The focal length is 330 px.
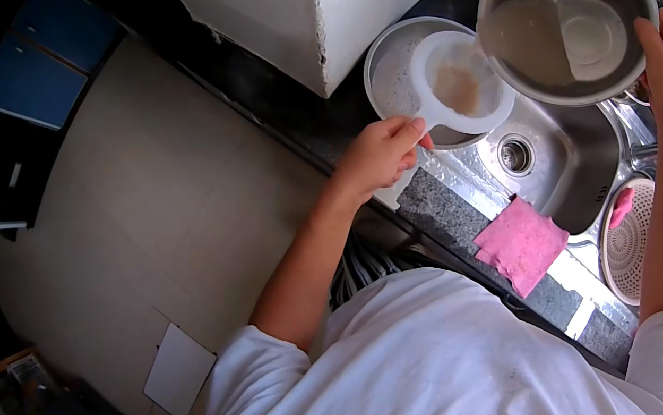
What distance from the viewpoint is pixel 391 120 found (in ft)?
1.13

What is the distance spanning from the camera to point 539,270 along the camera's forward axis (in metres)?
0.49

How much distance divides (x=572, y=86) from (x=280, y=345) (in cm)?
44.8

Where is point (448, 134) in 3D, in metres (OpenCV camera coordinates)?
(0.175, -0.113, 0.468)

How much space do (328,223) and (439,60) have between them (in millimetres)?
261

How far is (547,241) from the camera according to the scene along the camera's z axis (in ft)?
1.60

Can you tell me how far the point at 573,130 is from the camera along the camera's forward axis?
0.65 metres

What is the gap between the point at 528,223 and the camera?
19.27 inches

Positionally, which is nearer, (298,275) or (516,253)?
(298,275)

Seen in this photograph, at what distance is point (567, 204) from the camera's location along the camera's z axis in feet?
2.13

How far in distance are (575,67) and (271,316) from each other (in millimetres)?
463

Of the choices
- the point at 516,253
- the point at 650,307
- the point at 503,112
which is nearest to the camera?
the point at 650,307

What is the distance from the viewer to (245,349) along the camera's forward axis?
0.998 ft

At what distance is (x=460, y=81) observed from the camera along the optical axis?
0.39 metres

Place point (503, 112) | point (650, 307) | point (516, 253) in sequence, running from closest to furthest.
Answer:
point (650, 307), point (503, 112), point (516, 253)

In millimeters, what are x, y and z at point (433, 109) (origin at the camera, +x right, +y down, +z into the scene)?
(112, -112, 345)

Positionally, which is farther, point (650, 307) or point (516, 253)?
point (516, 253)

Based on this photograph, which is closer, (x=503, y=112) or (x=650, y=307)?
(x=650, y=307)

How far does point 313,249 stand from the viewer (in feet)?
1.07

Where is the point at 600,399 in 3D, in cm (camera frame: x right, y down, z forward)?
(18.1, 13.9, 14.1)

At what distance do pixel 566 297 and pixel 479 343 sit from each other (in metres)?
0.41

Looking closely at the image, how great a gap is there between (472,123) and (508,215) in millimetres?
225

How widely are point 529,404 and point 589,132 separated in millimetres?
753
